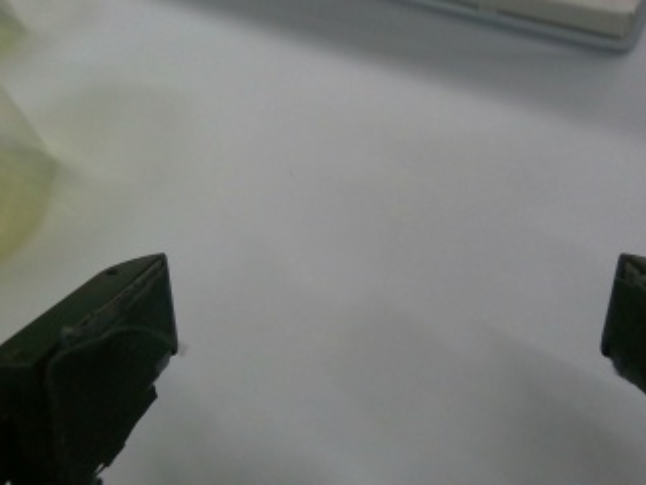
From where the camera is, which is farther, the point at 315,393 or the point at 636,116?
the point at 636,116

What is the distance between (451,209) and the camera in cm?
15.1

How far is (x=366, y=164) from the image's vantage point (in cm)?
16.8

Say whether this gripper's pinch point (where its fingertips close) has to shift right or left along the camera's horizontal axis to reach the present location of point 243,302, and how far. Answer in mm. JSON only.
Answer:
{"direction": "left", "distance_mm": 42}

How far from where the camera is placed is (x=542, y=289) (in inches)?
5.12

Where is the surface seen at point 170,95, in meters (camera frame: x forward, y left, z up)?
(0.215, 0.073, 0.071)

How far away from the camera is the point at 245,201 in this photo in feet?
0.565

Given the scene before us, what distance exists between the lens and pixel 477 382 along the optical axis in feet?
0.399

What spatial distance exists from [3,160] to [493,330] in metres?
0.231

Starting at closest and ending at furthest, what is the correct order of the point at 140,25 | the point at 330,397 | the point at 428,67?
the point at 330,397, the point at 428,67, the point at 140,25

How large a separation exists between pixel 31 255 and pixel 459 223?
0.550 ft

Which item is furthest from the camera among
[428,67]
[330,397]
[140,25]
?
[140,25]

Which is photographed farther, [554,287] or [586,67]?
[586,67]

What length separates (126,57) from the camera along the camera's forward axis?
9.42 inches

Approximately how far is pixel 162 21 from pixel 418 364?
23.3 centimetres

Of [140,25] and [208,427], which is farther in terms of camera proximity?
[140,25]

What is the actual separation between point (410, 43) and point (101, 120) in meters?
0.151

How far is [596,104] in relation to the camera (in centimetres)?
15.9

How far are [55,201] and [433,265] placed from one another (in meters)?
0.162

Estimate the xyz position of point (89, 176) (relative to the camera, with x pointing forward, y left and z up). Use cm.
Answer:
(19.9, 10.2, 2.9)

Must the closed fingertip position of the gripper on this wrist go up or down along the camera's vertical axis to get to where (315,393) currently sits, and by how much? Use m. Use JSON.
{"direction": "down", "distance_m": 0.038}

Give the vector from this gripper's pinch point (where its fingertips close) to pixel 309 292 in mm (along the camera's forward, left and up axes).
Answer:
(35, 20, -10)

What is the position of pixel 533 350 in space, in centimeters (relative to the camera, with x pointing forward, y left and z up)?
(12.3, -6.1, -3.1)

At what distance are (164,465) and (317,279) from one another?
0.071 metres

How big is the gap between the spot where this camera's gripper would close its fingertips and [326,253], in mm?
43

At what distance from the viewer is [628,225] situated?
13.4cm

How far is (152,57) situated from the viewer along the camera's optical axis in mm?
234
